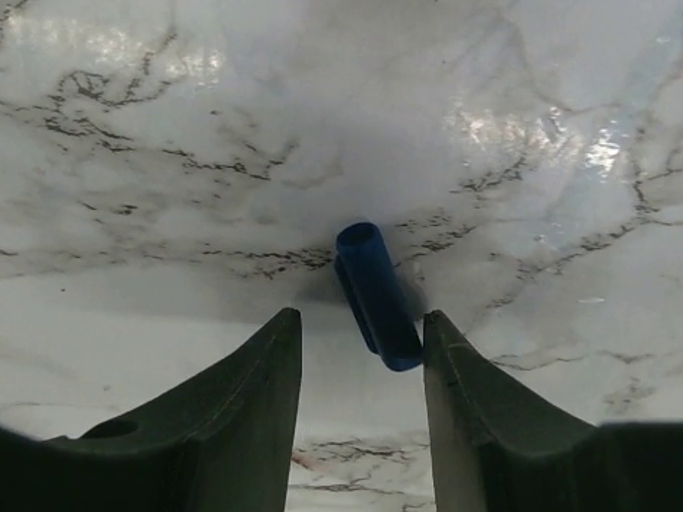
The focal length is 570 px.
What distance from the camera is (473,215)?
137 mm

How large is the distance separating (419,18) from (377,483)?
0.15 m

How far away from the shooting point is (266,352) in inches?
4.40

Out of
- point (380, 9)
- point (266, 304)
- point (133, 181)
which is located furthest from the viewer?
point (266, 304)

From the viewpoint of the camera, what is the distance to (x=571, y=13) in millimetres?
110

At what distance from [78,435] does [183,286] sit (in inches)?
2.76

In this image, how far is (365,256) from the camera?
0.13 meters

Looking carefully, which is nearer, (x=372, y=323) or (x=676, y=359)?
(x=372, y=323)

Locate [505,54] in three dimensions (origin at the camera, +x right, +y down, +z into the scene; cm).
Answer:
(3.4, -4.2, 11.5)

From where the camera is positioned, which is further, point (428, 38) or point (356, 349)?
point (356, 349)

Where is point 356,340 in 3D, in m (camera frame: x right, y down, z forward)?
(0.004, 0.023, 0.160)

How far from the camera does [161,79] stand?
11.9cm

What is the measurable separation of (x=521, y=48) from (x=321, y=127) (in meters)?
0.04

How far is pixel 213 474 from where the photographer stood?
0.247 feet

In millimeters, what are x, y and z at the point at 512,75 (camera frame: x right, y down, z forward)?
(36, -38, 117)

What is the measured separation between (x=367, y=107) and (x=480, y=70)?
25 millimetres

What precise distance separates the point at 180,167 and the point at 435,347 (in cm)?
6.9

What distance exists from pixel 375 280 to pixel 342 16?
2.31 inches

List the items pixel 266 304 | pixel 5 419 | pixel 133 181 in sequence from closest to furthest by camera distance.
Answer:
pixel 133 181 → pixel 266 304 → pixel 5 419

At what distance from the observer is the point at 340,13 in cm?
11.1

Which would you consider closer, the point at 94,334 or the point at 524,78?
the point at 524,78

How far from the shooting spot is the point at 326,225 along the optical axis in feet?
0.46

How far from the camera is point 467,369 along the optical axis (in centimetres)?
10.0
